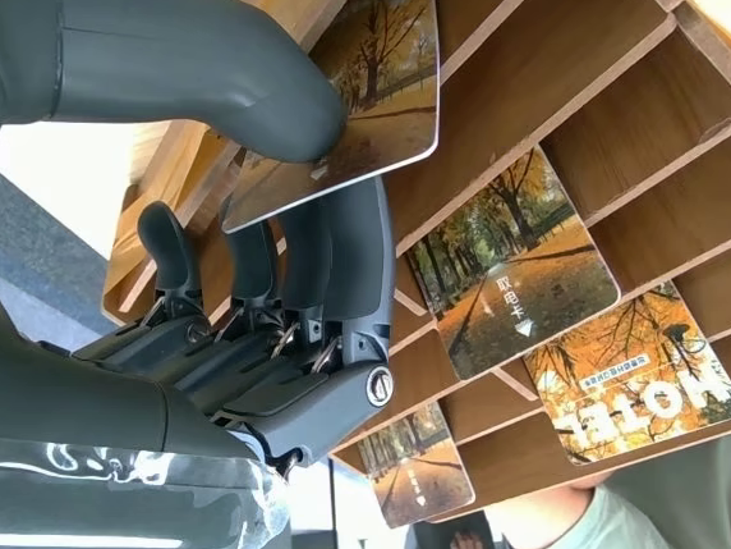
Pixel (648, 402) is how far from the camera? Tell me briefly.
The camera's distance to pixel (648, 402) comes out to 201 mm.
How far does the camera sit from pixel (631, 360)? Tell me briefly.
In camera coordinates, pixel (631, 360) has a depth of 204 mm.
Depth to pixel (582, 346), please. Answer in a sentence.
The estimated depth of pixel (582, 346) from the camera is 211 mm.
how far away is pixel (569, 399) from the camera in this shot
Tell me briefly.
The camera depth at pixel (569, 399) is 212 mm.
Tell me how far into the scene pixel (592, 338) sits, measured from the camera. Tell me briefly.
Along the camera's viewing axis, pixel (592, 338) is 210 mm out.
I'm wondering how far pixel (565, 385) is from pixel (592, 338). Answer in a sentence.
The vector from pixel (592, 338) to pixel (565, 385) has a length of 21 mm.
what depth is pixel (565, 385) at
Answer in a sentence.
From the viewpoint of this photo, pixel (565, 385) is 213 mm away.
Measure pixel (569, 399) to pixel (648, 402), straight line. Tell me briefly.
Going straight from pixel (569, 399) to pixel (648, 402) covers 27 mm.
